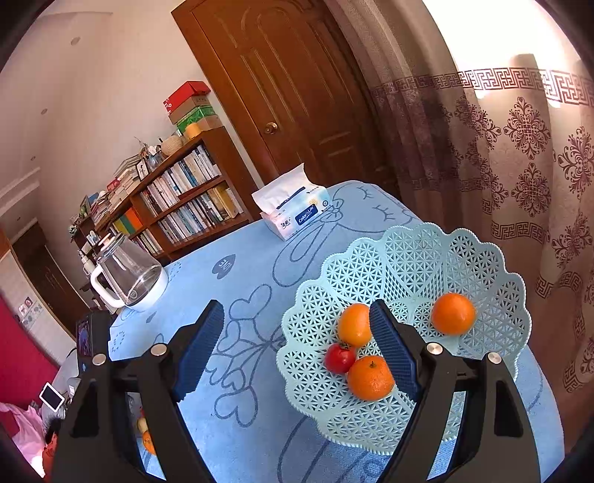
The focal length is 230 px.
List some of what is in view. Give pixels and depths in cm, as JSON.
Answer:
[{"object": "small red tomato", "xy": [340, 357], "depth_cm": 17.3}, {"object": "pale blue lattice basket", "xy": [408, 260], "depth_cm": 23.1}]

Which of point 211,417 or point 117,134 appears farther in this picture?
point 117,134

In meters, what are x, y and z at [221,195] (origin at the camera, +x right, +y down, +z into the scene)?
(-0.409, -0.271, 1.221)

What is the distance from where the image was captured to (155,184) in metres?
1.309

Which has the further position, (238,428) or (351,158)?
(351,158)

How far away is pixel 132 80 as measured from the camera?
99.8 centimetres

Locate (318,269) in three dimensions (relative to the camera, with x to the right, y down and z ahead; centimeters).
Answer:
(3.5, 3.7, 32.6)

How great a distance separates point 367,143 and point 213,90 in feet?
3.148

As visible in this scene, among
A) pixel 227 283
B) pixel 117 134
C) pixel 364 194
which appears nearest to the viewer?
pixel 227 283

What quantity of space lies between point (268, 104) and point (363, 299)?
1.228 meters

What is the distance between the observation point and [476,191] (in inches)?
25.28

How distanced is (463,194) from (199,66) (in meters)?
1.543

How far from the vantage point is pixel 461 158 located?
2.051 ft

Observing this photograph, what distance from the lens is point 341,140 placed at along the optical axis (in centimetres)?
116.2

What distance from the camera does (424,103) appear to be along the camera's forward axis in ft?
1.952

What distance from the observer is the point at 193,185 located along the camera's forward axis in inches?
50.03

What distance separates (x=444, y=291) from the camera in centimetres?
19.5

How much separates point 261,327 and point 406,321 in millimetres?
180
